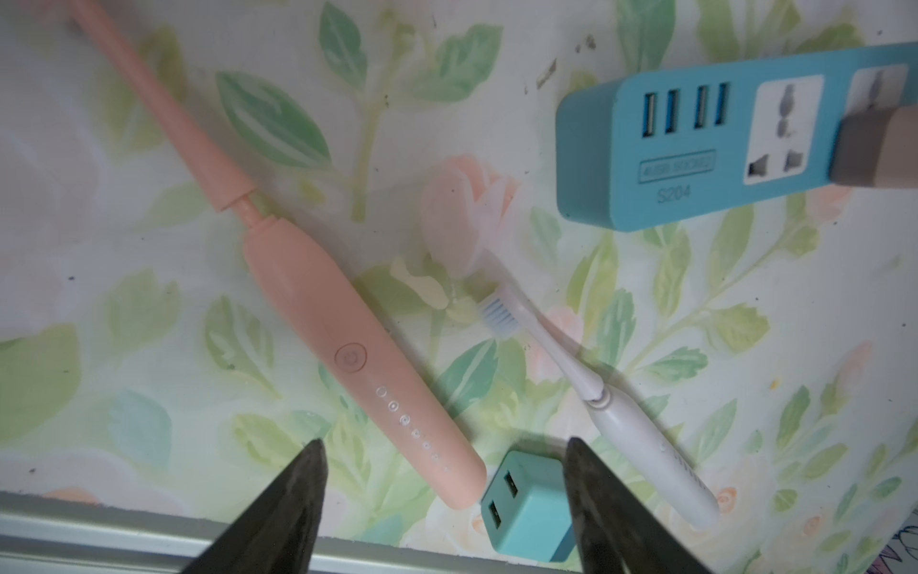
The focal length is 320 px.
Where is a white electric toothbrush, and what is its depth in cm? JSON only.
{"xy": [646, 447], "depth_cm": 16.8}
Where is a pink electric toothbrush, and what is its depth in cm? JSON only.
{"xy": [337, 318], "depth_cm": 10.8}
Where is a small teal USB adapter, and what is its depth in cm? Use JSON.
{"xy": [526, 501], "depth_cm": 15.5}
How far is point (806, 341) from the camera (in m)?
0.221
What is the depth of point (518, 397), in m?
0.165
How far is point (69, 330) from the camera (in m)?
0.106
